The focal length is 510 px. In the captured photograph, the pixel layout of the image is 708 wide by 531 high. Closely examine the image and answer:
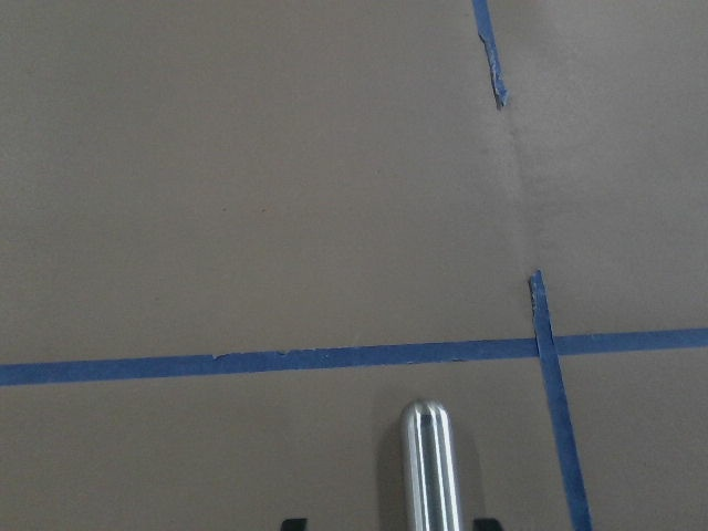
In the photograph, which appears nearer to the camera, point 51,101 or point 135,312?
point 135,312

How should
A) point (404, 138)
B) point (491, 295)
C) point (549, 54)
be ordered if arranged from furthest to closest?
point (549, 54) → point (404, 138) → point (491, 295)

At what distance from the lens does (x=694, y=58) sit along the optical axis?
1.121 ft

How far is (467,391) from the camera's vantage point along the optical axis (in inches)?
9.98

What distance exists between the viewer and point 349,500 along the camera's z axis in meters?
0.23

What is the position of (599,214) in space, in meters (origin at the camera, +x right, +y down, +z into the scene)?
(0.140, -0.031, 0.294)

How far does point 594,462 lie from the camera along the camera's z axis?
0.809 feet

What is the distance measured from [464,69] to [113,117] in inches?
8.31

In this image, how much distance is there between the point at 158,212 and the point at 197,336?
0.235ft

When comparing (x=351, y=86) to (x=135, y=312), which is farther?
(x=351, y=86)

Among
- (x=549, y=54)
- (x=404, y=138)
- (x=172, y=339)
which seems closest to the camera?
(x=172, y=339)

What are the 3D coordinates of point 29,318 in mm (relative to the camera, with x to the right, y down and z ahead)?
(-158, 24, 249)

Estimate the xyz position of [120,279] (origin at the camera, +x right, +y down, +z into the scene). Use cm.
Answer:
(-11.8, 0.5, 25.9)

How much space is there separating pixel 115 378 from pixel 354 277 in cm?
12.5

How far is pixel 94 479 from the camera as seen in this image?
227 mm

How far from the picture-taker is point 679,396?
0.856 ft

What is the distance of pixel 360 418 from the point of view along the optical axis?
0.24 metres

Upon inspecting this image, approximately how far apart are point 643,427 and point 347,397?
0.483 feet

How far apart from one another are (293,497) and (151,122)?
214mm

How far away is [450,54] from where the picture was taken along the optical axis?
0.33m

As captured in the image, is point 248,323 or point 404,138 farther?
point 404,138

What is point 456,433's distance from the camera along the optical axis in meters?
0.25

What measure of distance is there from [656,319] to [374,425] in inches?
6.38
